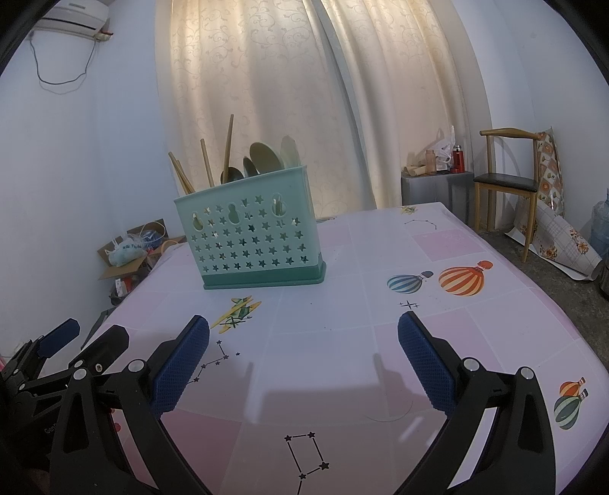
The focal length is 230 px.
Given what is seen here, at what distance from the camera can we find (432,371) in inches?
2.67

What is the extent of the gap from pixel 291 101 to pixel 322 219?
1.118 m

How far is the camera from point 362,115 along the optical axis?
4.106 feet

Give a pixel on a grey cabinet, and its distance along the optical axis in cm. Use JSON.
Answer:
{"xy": [437, 190], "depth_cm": 123.7}

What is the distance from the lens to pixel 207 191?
272mm

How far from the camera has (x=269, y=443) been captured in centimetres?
11.7

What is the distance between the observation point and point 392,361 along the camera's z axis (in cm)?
16.0

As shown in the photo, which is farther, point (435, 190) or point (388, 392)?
point (435, 190)

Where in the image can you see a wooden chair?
(510, 182)

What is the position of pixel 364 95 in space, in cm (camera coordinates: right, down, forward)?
(41.2, -100.3, 121.9)

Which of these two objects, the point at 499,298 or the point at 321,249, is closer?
the point at 499,298

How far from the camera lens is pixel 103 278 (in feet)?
3.479

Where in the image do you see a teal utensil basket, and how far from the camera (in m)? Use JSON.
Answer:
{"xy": [251, 236], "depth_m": 0.286}

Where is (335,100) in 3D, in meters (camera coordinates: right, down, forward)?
(0.227, -0.945, 1.227)

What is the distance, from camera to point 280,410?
5.59 inches

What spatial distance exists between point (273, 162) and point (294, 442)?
27.4cm

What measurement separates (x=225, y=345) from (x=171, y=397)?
0.538 feet

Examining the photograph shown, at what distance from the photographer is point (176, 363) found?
7.1 centimetres

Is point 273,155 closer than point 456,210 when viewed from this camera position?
Yes

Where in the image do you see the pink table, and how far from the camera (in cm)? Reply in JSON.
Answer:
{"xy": [342, 342], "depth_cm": 19.3}

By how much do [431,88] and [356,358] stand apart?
184.9 centimetres
